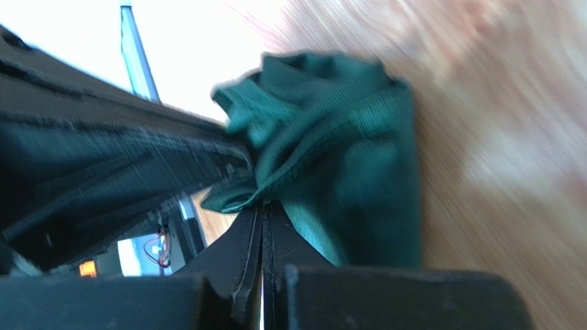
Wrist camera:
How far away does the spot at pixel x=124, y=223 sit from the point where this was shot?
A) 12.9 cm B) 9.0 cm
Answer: A
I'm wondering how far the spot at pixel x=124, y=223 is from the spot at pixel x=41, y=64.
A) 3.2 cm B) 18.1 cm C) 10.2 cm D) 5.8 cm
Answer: D
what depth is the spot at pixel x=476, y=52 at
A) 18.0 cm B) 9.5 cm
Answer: B
